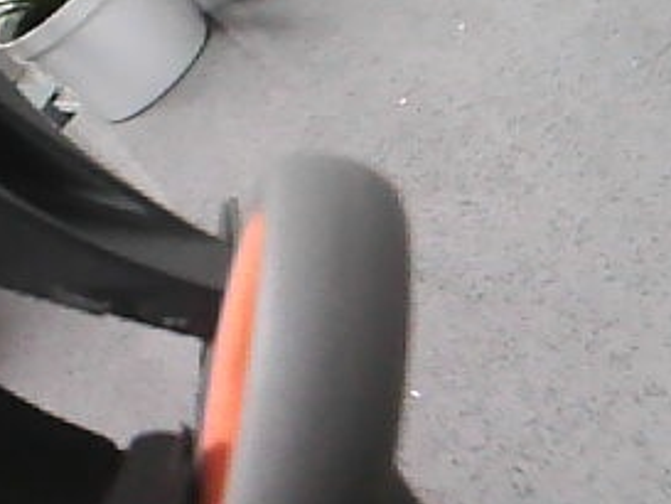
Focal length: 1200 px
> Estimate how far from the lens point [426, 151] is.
about 75.4cm
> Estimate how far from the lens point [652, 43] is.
about 67.3cm
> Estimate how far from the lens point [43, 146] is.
about 19.1cm
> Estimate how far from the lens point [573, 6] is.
about 75.3cm
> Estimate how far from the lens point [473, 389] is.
about 58.0cm
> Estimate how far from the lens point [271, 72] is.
about 100.8cm
